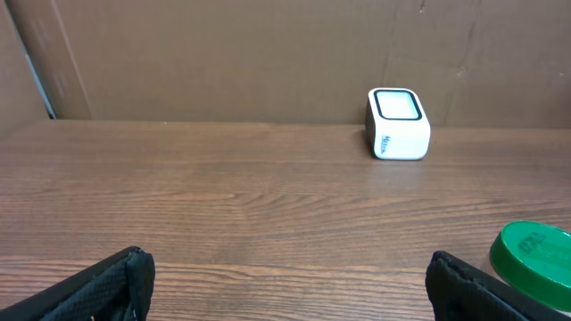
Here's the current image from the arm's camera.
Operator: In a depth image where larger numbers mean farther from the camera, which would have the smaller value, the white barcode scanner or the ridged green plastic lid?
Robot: the ridged green plastic lid
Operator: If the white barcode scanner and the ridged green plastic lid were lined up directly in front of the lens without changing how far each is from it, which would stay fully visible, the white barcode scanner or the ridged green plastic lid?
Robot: the ridged green plastic lid
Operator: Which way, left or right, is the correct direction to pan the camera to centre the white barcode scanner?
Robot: right
